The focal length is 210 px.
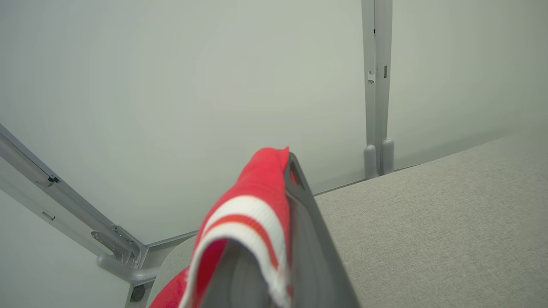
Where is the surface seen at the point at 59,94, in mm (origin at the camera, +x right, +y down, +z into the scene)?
(-532, -133, 495)

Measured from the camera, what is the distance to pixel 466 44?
559 mm

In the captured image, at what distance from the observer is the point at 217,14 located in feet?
1.509

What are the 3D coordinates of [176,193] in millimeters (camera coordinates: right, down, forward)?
(-335, 157, 715)

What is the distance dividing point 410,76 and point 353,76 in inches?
6.90

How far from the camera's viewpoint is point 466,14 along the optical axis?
1.690 ft

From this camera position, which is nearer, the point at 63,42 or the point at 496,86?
the point at 63,42

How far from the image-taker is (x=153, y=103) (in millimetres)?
542

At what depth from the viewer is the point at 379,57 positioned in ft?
1.810

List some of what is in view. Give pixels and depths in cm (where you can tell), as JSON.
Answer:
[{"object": "metal frame rail", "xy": [115, 253], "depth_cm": 75.4}, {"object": "garment", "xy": [248, 201]}]

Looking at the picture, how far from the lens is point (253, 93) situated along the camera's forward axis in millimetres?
564

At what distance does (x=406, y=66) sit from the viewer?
579mm

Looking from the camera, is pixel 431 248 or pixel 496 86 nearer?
pixel 431 248

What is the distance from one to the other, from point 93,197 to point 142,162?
9.64 inches

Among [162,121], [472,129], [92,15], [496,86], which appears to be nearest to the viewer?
[92,15]

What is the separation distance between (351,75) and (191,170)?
55.9 centimetres

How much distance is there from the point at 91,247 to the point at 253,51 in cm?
79.4

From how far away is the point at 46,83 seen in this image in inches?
18.73
